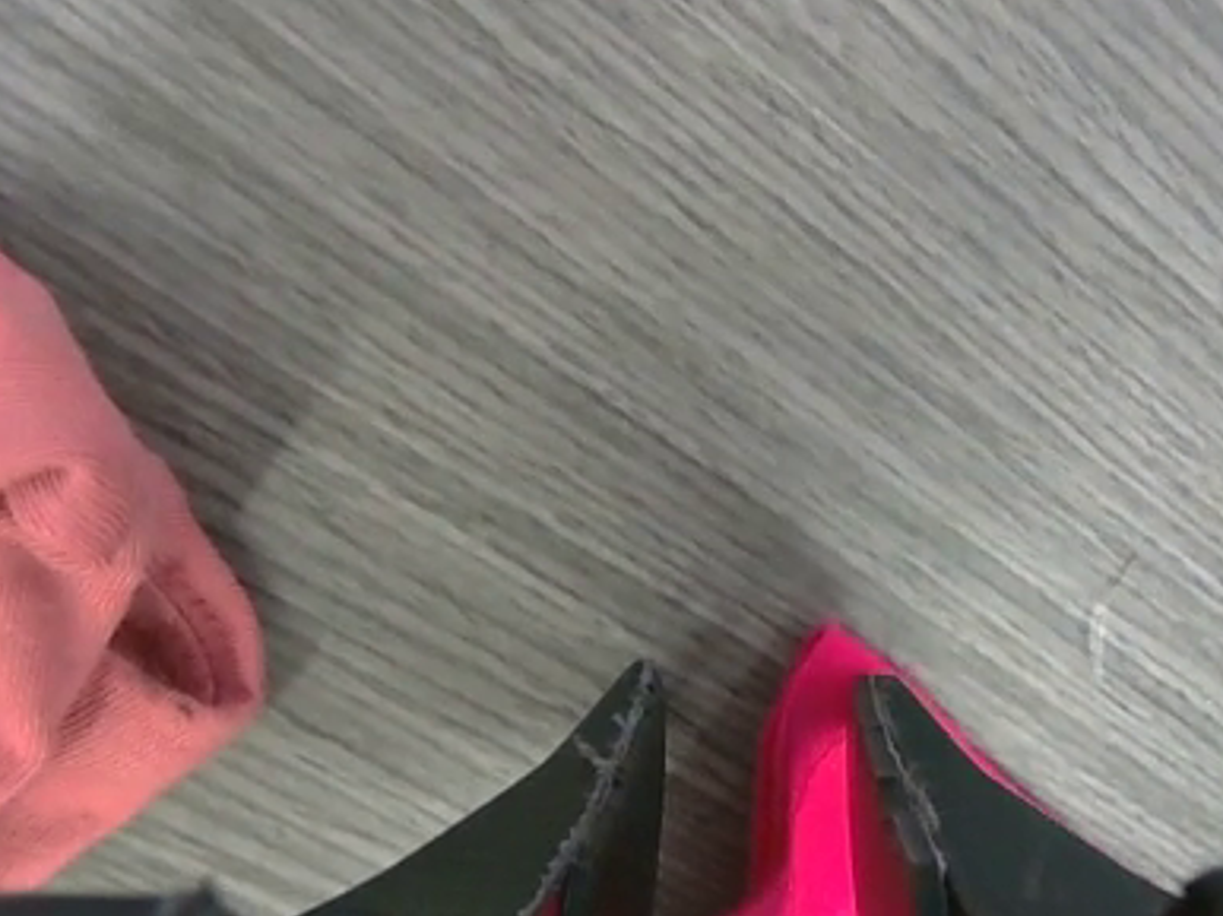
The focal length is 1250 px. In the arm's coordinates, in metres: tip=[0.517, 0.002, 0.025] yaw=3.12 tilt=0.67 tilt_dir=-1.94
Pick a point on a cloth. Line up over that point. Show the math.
Cloth: at (17, 645)
Where the gripper would land: (749, 673)
Gap right in the picture ≈ -0.074 m
Gap up in the picture ≈ 0.017 m
Picture right, in the arm's axes = (cos(yaw), sin(yaw)) = (cos(3.12), sin(3.12)) = (-1.000, 0.022)
Picture up, in the arm's axes = (-sin(yaw), cos(yaw)) = (-0.022, -1.000)
Move = gap right · picture right + gap up · picture up = -0.074 · (-1.000, 0.022) + 0.017 · (-0.022, -1.000) = (0.074, -0.019) m
Target = tip + move = (0.517, 0.002) + (0.074, -0.019) = (0.591, -0.017) m
Distance to move = √(0.074² + (-0.019)²) = 0.076 m
Already lined up (within 0.02 m)? 0.076 ≥ 0.02, so no
